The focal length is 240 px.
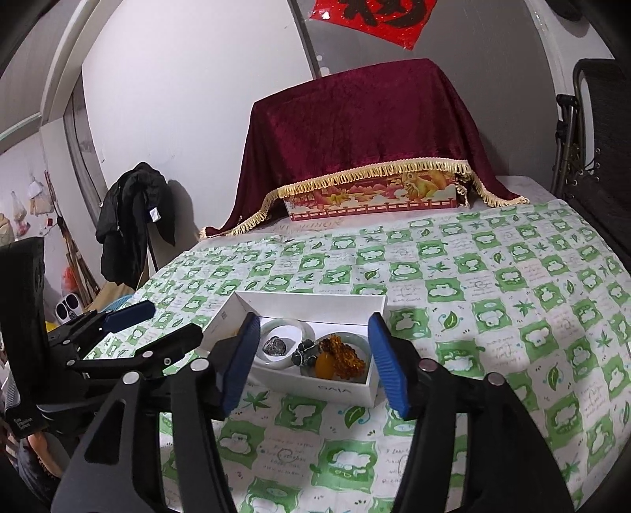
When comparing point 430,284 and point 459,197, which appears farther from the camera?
point 459,197

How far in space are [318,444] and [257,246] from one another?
40.1 cm

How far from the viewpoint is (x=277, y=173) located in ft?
1.760

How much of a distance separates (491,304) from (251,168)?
0.543 meters

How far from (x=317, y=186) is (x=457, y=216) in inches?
11.58

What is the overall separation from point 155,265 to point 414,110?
45.46 inches

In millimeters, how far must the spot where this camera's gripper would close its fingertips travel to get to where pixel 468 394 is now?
87

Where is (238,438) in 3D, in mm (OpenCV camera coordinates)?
(-67, 160, 165)

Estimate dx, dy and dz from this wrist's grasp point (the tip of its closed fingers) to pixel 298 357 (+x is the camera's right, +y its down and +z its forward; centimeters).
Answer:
(-1.6, 5.7, 8.5)

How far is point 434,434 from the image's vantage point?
45 mm

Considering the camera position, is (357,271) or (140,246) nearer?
(357,271)

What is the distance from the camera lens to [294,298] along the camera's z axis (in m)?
0.258

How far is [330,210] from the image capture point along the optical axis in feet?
1.802

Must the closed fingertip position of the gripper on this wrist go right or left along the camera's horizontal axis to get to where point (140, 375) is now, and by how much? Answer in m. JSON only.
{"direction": "left", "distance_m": 0.060}

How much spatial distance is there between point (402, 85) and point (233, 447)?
22.10 inches

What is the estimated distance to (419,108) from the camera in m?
0.348

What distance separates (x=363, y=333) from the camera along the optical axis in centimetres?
23.8

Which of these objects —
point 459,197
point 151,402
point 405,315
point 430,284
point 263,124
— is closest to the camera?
point 151,402

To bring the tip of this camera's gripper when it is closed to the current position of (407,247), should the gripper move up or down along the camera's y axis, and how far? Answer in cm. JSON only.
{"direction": "up", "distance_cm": 5.3}

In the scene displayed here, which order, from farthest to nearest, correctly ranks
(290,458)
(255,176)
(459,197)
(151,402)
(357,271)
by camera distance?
(255,176) > (459,197) > (357,271) > (290,458) > (151,402)

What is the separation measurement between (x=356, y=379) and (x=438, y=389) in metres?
0.142

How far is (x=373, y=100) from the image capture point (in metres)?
0.374

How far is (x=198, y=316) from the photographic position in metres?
0.335

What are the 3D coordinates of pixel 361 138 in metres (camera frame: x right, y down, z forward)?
(0.092, -0.233, 0.426)

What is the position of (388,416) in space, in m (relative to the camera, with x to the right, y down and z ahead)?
(0.060, 0.126, 0.157)

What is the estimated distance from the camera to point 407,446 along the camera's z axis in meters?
0.129

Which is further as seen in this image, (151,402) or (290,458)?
(290,458)
